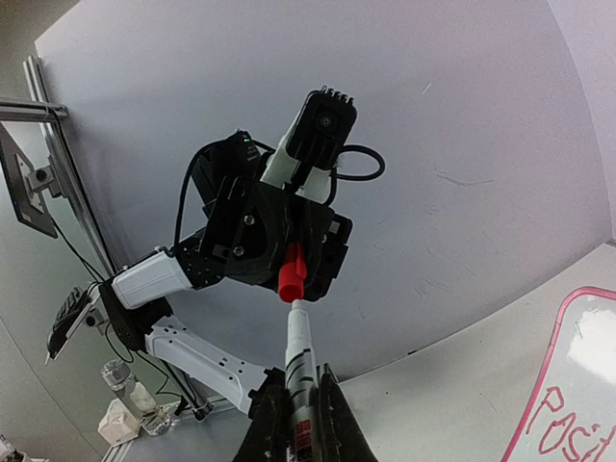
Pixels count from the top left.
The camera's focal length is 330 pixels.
Based on this photo, what's the distance between the spot at pixel 500,346 and the spot at pixel 320,430 in metres? Roughly is fine. Tell me briefly. -> 0.57 metres or so.
In this image, which is closer: the spot at pixel 172,190 or the spot at pixel 320,430? Answer in a sentence. -> The spot at pixel 320,430 is the nearer one.
In this picture, how far from the camera is the spot at pixel 374,231 in metres? Roughly is fine. Answer in a sentence. -> The depth is 0.58 metres.
The spot at pixel 500,346 or the spot at pixel 441,326: which one is farther away from the camera? Answer in a sentence. -> It's the spot at pixel 441,326.
I want to know how far the spot at pixel 109,48 is from the camera. Use metres. Roughly is fine. Answer in a sentence. -> The camera is 0.51 metres from the spot at pixel 109,48.
